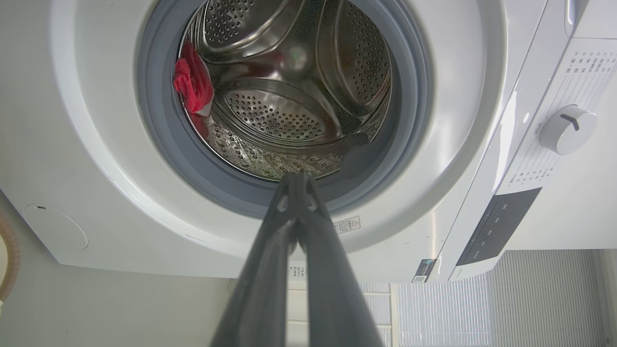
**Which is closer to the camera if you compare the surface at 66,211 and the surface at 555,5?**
The surface at 555,5.

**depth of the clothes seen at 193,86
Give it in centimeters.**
Roughly 36.5 centimeters.

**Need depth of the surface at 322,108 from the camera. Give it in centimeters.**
Roughly 70.4 centimeters.

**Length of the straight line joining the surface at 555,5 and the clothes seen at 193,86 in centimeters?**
Roughly 43.0 centimeters.

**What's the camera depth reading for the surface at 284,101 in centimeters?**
Roughly 68.9 centimeters.

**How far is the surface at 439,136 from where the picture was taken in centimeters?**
Roughly 31.3 centimeters.

